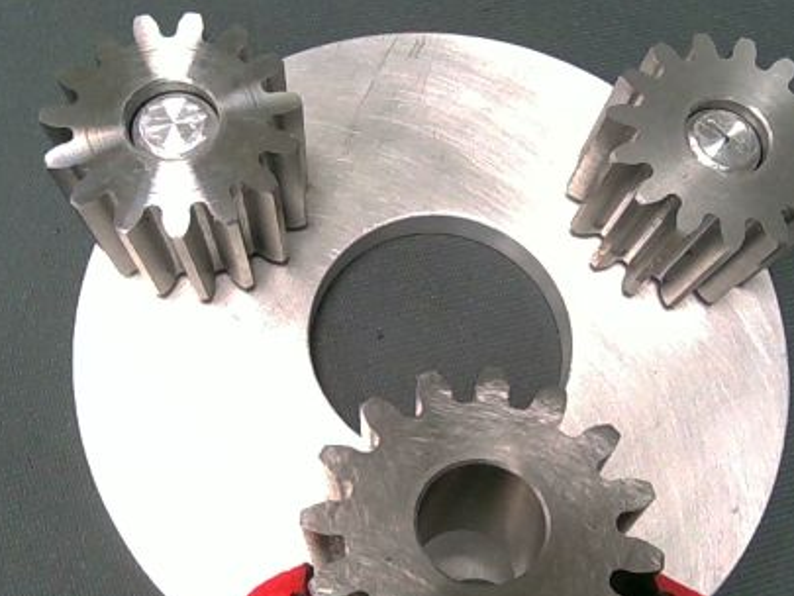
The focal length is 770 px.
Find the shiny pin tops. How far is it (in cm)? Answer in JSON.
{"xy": [173, 126], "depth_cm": 13.7}
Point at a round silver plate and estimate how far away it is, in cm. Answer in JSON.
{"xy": [208, 444], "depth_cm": 14.9}
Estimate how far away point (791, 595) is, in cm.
15.6
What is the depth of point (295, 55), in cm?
17.1
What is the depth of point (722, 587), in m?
0.16
